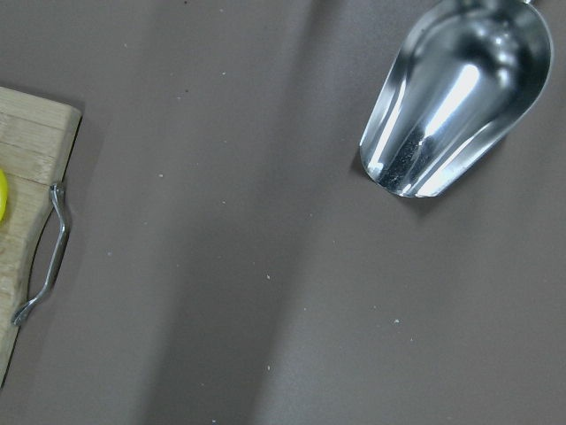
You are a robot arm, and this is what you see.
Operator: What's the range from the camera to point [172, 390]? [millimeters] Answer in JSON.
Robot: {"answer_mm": 321}
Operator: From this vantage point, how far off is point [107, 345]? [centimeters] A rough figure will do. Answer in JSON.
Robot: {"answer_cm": 33}
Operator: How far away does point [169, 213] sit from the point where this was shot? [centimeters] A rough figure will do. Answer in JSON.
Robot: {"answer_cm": 33}
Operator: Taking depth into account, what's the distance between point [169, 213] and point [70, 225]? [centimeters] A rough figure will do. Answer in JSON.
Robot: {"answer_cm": 8}
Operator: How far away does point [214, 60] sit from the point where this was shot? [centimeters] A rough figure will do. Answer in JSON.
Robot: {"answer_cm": 33}
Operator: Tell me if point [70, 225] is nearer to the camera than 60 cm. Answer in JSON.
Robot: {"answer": true}
